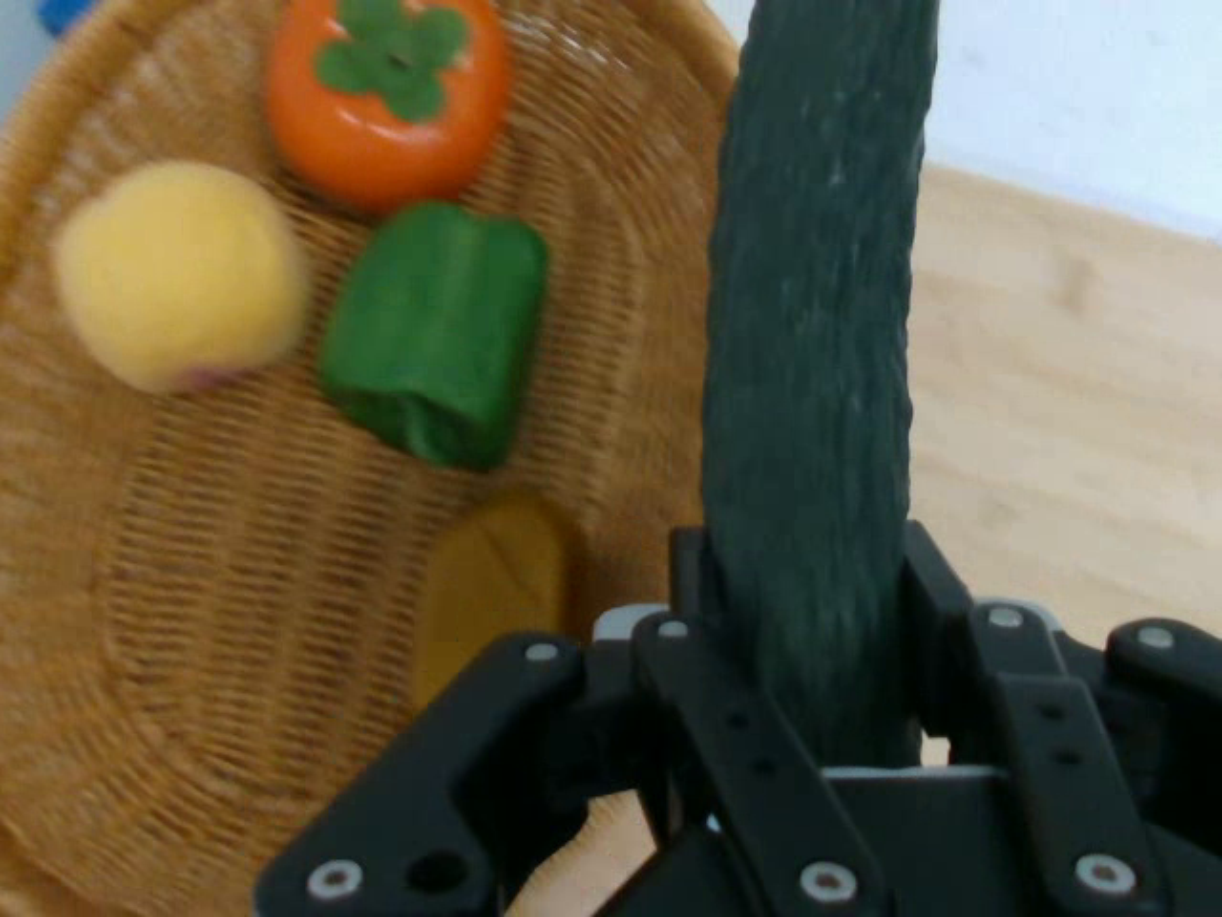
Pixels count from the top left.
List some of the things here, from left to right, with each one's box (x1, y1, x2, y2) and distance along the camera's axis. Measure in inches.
- brown wicker basket: [0, 0, 735, 915]; 16.1 in
- yellow peach: [53, 160, 309, 394]; 14.3 in
- orange persimmon: [265, 0, 512, 214]; 15.4 in
- green bell pepper: [321, 203, 548, 470]; 14.4 in
- brown toy food: [412, 491, 582, 709]; 13.9 in

